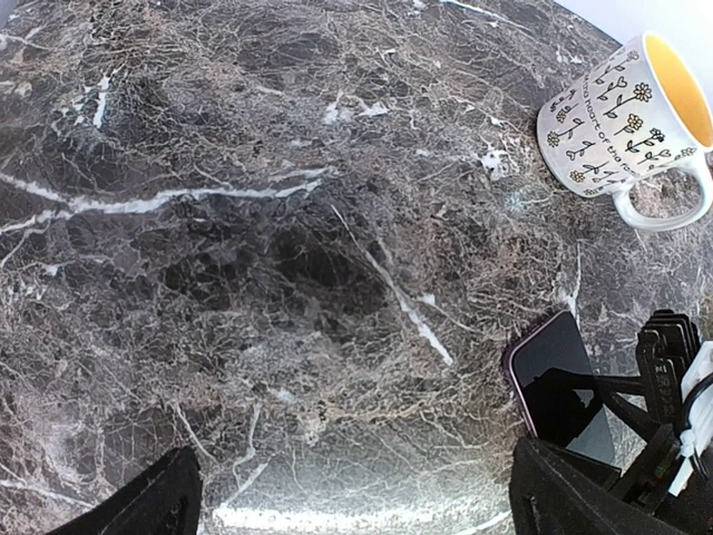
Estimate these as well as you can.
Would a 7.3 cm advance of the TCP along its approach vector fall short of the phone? Yep
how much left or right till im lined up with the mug 16.8 cm to the right, more or less.
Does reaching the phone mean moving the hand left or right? I'd say right.
